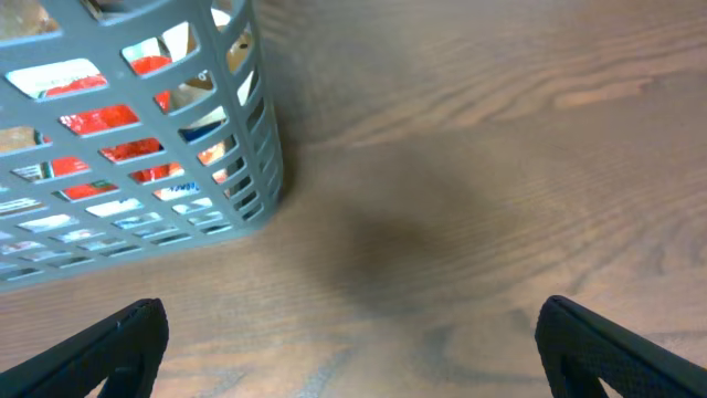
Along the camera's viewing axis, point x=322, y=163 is 0.349 m out.
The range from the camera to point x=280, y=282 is 0.297 m.
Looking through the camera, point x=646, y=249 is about 0.299 m away.
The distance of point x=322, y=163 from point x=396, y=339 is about 0.173 m.
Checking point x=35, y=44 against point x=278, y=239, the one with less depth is point x=35, y=44.
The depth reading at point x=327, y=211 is 0.325 m.
